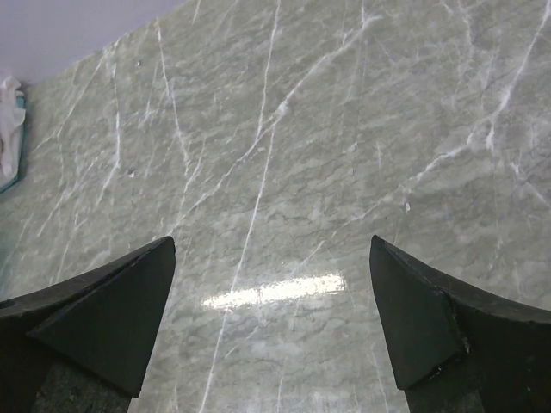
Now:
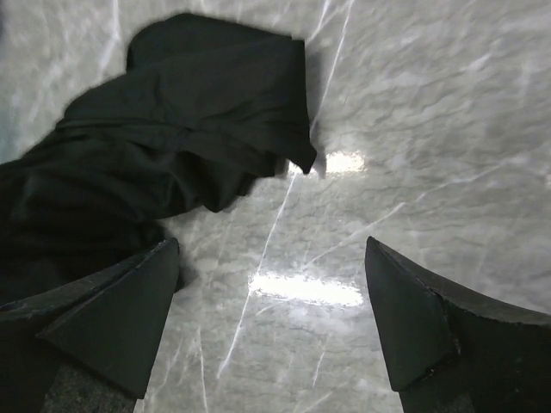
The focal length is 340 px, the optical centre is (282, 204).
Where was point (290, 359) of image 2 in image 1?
[256, 391]
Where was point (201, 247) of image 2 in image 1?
[178, 309]
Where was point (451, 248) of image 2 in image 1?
[360, 265]
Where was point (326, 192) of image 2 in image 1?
[271, 244]
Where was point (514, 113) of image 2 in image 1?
[378, 171]
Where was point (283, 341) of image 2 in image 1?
[249, 375]
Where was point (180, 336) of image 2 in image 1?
[158, 399]
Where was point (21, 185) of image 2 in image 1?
moved
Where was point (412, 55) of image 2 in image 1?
[314, 148]
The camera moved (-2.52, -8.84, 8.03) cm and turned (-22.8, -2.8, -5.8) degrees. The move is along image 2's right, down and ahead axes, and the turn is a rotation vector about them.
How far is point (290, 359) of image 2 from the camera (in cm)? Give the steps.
In image 1: (256, 391)
Lens distortion: small
Without the rotation = (256, 391) rotated by (22.8, 2.8, 5.8) degrees = (265, 237)
Parallax in y = 237 - 359 = -122 px
Pixels from centre = 237 - 204 = 33 px
Depth = (focal length · move down - pixels from centre · move ahead) / parallax = (340 · (-8.84) - 33 · 8.03) / (-122) = (-3005.6 - 264.99) / (-122) = -3270.59 / (-122) = 26.8 cm
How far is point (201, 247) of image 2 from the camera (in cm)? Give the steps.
In image 1: (178, 309)
Lens distortion: small
Without the rotation = (178, 309) rotated by (22.8, 2.8, 5.8) degrees = (196, 161)
Parallax in y = 161 - 247 = -86 px
Pixels from centre = 161 - 204 = -43 px
Depth = (focal length · move down - pixels from centre · move ahead) / parallax = (340 · (-8.84) - (-43) · 8.03) / (-86) = (-3005.6 - (-345.29)) / (-86) = -2660.31 / (-86) = 30.9 cm
